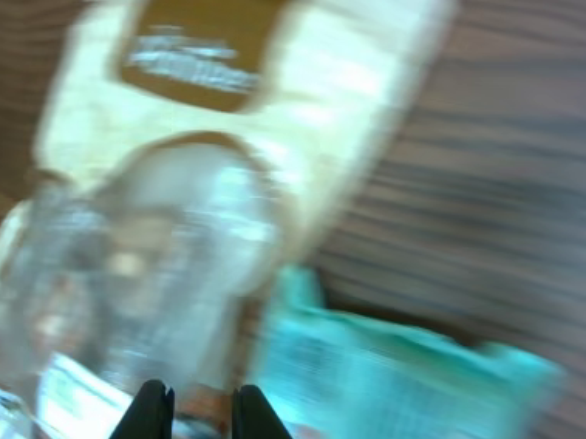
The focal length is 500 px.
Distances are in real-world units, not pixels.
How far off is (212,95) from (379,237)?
7.8 cm

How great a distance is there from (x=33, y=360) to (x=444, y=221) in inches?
6.16

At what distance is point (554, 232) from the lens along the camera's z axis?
16.2 centimetres

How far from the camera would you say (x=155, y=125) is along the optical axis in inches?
7.31

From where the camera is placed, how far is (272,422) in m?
0.077

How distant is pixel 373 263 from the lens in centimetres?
17.8

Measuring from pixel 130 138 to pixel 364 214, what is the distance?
92mm

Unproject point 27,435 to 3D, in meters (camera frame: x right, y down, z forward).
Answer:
(-0.106, 0.087, 0.185)

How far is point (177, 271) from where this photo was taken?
169 millimetres

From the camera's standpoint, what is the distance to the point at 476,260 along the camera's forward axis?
0.168m

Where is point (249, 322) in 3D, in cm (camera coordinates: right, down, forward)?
(-1.5, 3.6, 17.3)

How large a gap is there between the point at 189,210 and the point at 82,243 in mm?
46

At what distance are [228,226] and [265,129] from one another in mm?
36

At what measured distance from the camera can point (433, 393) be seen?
14.6 cm

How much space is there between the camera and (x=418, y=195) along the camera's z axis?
0.577ft

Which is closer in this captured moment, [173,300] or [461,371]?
[461,371]

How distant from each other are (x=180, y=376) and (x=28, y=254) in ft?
0.284

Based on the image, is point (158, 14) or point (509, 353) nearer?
point (509, 353)

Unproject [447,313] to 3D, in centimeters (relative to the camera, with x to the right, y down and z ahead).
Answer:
(4.9, 3.0, 16.9)

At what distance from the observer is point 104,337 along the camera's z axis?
0.170 meters

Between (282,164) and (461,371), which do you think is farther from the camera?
(282,164)

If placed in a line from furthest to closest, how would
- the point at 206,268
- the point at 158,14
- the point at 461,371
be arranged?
the point at 158,14 → the point at 206,268 → the point at 461,371

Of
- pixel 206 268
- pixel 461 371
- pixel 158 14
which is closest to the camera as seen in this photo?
pixel 461 371
